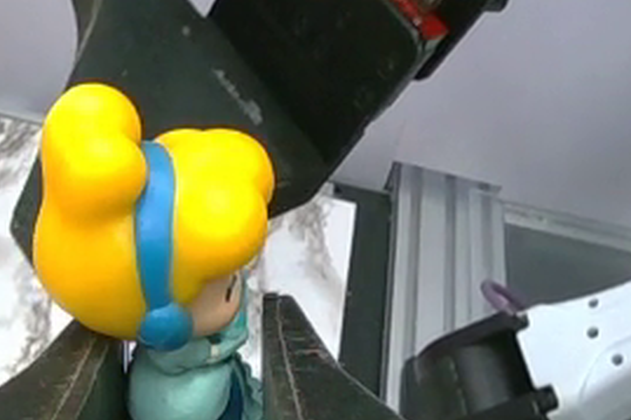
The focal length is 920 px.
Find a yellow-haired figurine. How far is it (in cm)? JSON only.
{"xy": [158, 214], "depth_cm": 10.9}
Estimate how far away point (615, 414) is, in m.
0.45
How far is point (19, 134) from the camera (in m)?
0.75
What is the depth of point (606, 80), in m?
0.69
